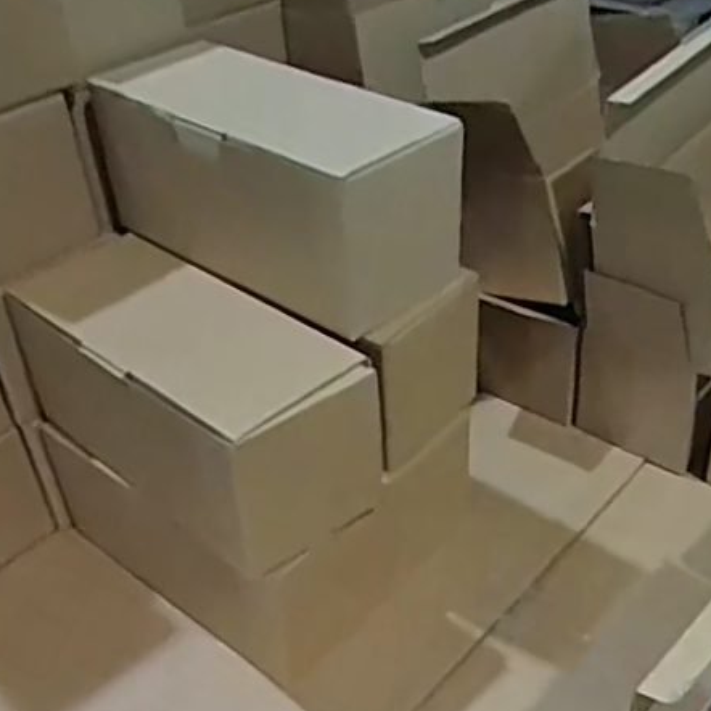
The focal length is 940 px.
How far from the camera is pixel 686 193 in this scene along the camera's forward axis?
558 mm

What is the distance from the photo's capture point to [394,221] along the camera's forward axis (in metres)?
0.51

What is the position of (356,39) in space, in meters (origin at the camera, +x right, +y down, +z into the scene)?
(0.001, -0.228, 0.691)

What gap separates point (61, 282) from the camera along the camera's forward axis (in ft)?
1.99

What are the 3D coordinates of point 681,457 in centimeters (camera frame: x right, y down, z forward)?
(24.0, 7.5, 67.9)

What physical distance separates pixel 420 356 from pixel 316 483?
9.8cm

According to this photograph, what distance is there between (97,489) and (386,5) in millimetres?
405

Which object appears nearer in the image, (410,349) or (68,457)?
(410,349)

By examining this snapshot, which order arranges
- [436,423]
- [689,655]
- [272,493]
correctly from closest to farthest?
[689,655]
[272,493]
[436,423]

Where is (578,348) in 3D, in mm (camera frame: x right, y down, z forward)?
(167, -5, 697)

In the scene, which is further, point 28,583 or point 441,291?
point 28,583

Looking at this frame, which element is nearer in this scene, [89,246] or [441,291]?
[441,291]

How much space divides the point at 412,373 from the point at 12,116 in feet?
0.91

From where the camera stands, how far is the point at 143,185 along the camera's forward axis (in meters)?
0.60

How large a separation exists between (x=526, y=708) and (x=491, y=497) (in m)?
0.16

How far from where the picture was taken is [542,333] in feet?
2.32

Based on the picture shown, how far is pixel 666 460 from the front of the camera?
69.1cm

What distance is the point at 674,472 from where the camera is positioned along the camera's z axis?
0.69m

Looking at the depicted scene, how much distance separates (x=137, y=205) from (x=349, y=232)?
191mm

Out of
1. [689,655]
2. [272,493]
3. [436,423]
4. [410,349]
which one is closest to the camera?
[689,655]

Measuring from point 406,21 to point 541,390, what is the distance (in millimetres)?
298

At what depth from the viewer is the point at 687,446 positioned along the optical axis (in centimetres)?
67.0

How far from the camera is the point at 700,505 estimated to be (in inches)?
25.80
